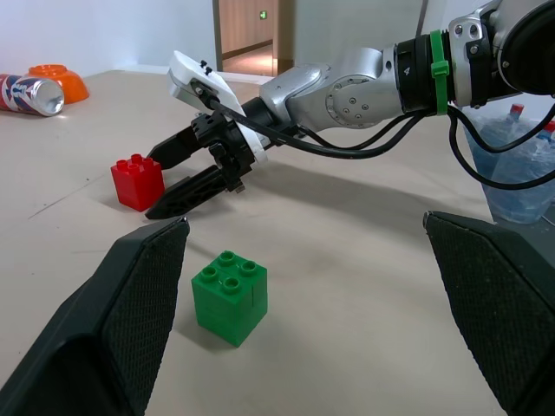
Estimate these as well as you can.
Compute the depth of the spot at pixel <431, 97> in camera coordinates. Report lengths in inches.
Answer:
about 10.3in
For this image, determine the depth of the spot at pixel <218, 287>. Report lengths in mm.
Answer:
about 182mm
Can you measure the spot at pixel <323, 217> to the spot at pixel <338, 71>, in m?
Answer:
about 0.123m
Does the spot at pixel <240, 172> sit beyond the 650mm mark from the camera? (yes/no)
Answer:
no
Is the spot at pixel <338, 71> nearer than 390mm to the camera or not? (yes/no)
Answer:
yes
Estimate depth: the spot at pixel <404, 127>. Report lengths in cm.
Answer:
about 28.6cm
